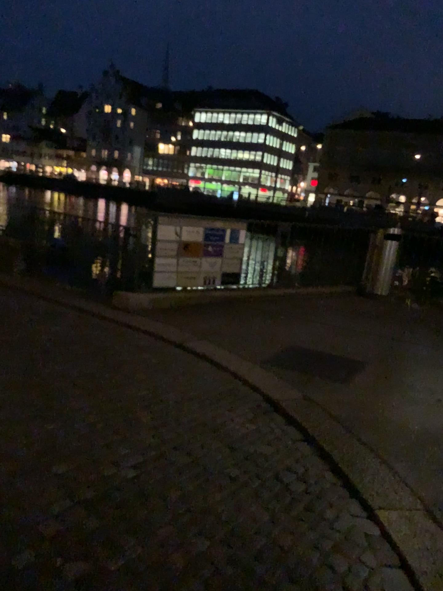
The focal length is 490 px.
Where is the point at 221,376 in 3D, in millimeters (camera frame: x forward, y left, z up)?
(4230, -7, -746)

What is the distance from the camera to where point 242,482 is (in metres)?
2.56

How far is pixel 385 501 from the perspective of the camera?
2520 mm

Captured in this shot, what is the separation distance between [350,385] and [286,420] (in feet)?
3.14

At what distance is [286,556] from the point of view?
2023mm

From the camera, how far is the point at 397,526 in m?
2.32

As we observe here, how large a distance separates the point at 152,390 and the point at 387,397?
73.3 inches

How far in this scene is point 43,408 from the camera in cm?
310

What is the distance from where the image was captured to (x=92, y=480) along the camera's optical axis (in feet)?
7.85

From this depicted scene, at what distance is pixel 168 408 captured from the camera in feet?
11.1

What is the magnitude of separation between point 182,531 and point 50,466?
2.57 ft

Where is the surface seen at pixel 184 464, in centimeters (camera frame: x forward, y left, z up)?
(267, 19, -94)

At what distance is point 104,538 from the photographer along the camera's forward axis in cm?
201

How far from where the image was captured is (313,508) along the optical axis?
7.87 ft

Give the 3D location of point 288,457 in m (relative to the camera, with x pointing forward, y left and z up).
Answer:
(2.91, -0.40, -0.99)
